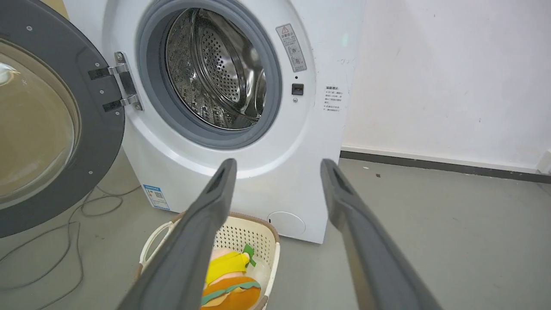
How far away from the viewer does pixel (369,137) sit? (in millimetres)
approximately 932mm

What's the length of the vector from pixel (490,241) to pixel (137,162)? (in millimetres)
approximately 1156mm

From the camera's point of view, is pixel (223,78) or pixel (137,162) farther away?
pixel (223,78)

